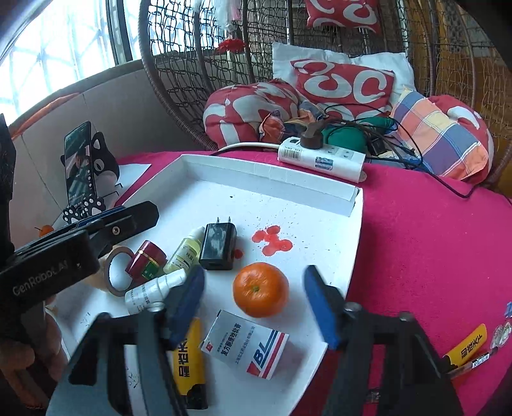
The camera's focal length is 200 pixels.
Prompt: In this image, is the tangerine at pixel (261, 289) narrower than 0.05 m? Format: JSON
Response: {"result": true}

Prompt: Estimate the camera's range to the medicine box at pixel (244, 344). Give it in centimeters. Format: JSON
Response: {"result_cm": 9.4}

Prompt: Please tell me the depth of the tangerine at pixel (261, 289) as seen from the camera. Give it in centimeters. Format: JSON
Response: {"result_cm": 12.1}

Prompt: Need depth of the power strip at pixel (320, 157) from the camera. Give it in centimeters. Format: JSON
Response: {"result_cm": 22.9}

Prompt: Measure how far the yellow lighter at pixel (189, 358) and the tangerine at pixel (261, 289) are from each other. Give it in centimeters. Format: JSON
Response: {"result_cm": 7.5}

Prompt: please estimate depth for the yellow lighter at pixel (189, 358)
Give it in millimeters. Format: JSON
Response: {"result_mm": 106}

